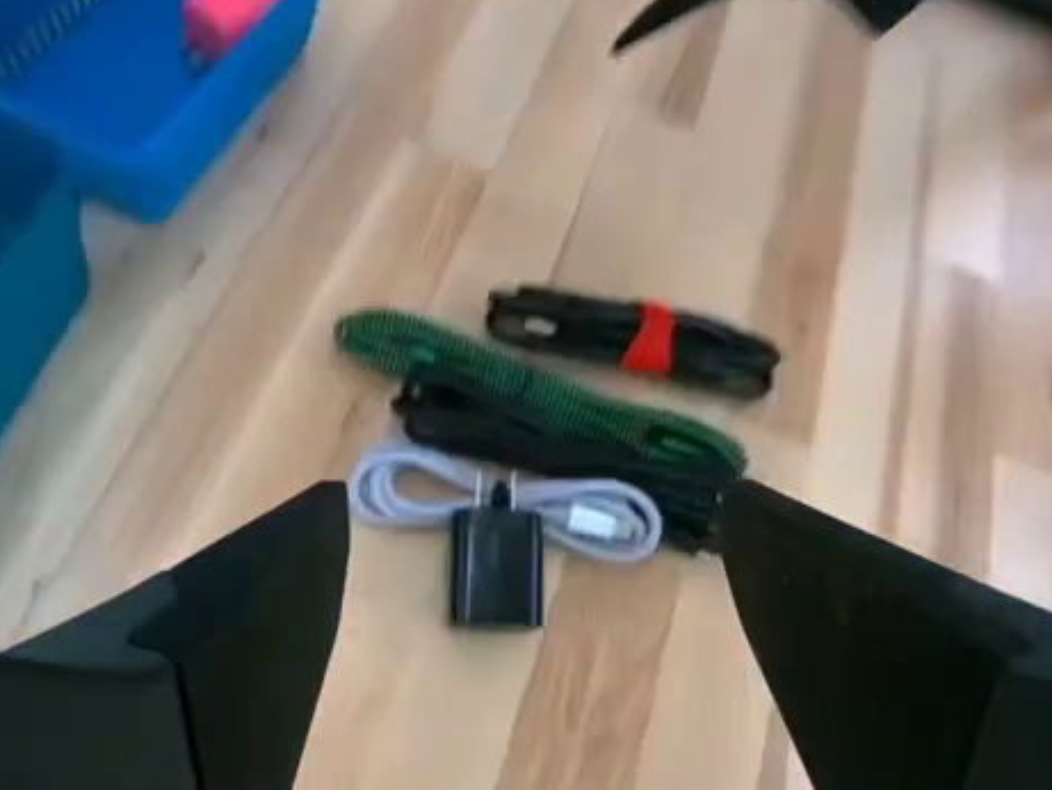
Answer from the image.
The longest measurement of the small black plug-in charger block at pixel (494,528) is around 2.0 in.
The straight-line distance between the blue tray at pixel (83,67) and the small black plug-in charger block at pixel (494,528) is 10.8 in.
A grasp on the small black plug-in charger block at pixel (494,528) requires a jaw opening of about 1.2 in.
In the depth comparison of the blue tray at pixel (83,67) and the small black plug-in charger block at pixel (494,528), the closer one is the small black plug-in charger block.
